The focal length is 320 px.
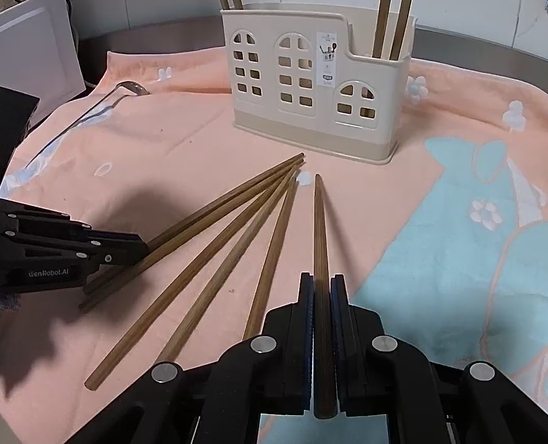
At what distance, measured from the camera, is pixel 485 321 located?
0.544ft

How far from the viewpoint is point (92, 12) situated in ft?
1.625

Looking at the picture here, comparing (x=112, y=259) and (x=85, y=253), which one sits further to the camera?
(x=112, y=259)

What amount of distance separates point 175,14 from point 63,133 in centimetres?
27.2

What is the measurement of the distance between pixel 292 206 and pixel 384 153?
11.0cm

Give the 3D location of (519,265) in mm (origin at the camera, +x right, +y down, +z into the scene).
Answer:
(190, 37, 193)

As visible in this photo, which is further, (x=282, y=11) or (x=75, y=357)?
(x=282, y=11)

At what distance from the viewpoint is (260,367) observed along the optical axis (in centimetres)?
7.3

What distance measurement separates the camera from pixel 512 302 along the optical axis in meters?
0.170

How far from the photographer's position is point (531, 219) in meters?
0.224

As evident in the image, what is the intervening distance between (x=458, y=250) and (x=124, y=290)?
25.4 centimetres

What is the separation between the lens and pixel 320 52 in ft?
0.810

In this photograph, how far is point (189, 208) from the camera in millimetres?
272

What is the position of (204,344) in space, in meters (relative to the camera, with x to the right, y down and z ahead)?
(-0.045, 0.076, 0.183)

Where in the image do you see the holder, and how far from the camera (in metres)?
[313,86], 0.274 metres

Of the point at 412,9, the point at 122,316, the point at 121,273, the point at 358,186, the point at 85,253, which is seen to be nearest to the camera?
the point at 85,253

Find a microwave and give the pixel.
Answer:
(4, 60)

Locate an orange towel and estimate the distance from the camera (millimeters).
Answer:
(473, 266), 200 millimeters

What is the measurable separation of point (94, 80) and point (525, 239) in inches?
31.65

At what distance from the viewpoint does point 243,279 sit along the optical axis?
0.708ft
